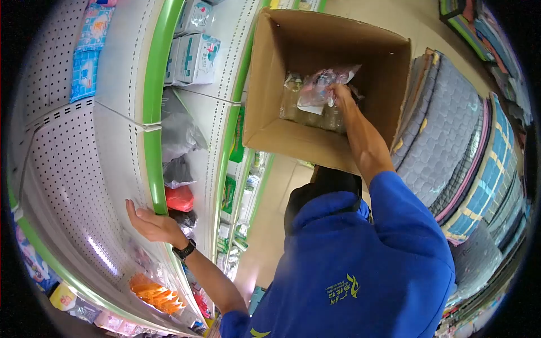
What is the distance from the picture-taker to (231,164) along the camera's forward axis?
3.305 ft

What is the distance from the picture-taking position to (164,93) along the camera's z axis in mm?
479

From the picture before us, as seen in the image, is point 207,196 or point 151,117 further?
point 207,196

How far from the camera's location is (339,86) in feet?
1.659

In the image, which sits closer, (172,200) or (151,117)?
(151,117)

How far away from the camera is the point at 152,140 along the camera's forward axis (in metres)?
0.239

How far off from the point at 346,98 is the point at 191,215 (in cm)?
82.7

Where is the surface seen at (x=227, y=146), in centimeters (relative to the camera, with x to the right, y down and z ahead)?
(-16.4, -6.7, 58.5)

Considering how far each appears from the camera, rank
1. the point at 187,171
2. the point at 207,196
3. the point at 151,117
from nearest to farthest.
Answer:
the point at 151,117 → the point at 187,171 → the point at 207,196

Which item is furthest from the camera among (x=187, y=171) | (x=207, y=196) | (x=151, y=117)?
(x=207, y=196)

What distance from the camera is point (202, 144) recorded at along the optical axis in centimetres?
57.5

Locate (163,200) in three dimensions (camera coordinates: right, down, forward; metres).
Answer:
(-0.242, 0.074, 0.317)

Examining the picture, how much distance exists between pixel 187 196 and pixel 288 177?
1.081 metres

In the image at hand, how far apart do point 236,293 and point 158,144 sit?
405 millimetres

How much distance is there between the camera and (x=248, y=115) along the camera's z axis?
0.452m

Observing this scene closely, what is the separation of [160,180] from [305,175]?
1.293 meters

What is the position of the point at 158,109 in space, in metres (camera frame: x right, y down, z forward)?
(-0.184, -0.091, 0.221)

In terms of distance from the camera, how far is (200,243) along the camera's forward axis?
36.22 inches

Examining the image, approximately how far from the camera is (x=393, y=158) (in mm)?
772

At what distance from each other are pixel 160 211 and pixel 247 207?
1.364 meters

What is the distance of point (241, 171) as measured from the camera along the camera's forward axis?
100.4 cm

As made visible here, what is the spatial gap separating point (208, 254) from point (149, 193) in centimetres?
82.7
